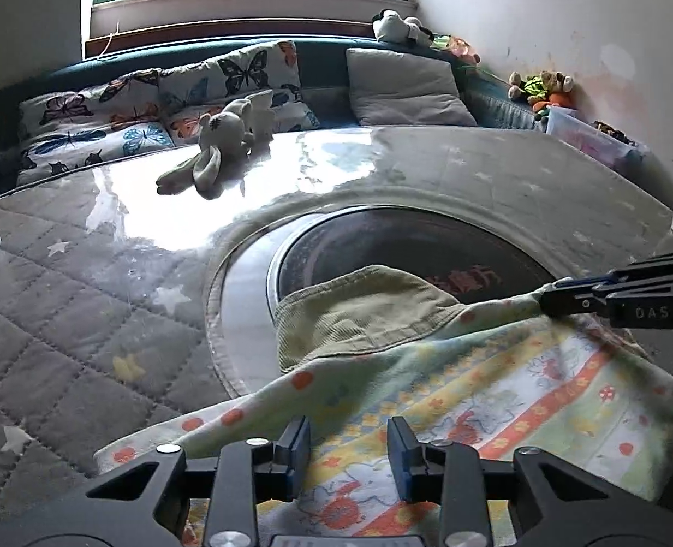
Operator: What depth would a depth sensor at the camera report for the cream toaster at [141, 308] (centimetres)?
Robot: I can't see the cream toaster here.
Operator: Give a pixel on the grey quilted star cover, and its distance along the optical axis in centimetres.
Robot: [73, 325], 21.6 cm
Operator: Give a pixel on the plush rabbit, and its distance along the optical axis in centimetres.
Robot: [215, 146], 41.5 cm
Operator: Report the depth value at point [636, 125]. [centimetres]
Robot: 134.7 cm
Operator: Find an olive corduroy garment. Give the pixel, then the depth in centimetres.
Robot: [362, 314], 23.1 cm
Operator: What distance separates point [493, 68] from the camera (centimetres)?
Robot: 200.4 cm
